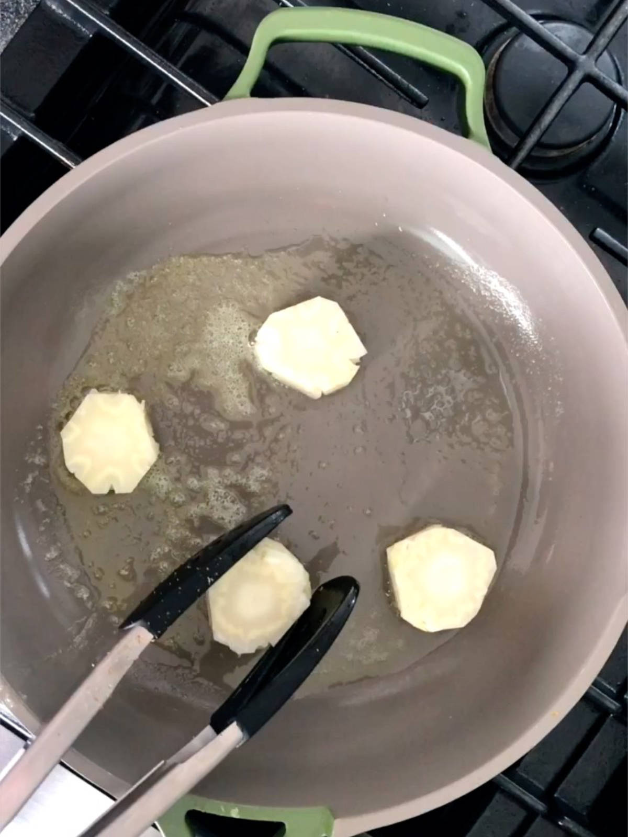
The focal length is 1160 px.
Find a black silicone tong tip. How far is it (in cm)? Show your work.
Location: (202, 573)
Edges: (121, 628), (287, 506)
Apparent span = sqrt((287 - 121)^2 + (628 - 506)^2) = 206 px
True span: about 8.8 cm
Distance from the camera = focal length * true span / apparent span = 1160 * 8.8 / 206 = 49.6 cm
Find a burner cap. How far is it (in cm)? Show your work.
Location: (539, 85)
Edges: (501, 44), (598, 132)
Apparent span = sqrt((598 - 501)^2 + (132 - 44)^2) = 131 px
True span: about 6.3 cm
Distance from the camera = focal length * true span / apparent span = 1160 * 6.3 / 131 = 55.8 cm
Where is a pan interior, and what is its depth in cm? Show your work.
Location: (282, 445)
Edges: (41, 526), (503, 368)
Apparent span = sqrt((503 - 41)^2 + (526 - 368)^2) = 488 px
True span: about 23.8 cm
Distance from the camera = focal length * true span / apparent span = 1160 * 23.8 / 488 = 56.6 cm
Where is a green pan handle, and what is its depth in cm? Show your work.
Location: (372, 37)
Edges: (257, 27), (483, 70)
Apparent span = sqrt((483 - 257)^2 + (70 - 27)^2) = 230 px
True span: about 9.9 cm
Distance from the camera = focal length * true span / apparent span = 1160 * 9.9 / 230 = 49.9 cm
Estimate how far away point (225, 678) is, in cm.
56.1
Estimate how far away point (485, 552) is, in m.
0.562
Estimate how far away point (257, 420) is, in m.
0.564
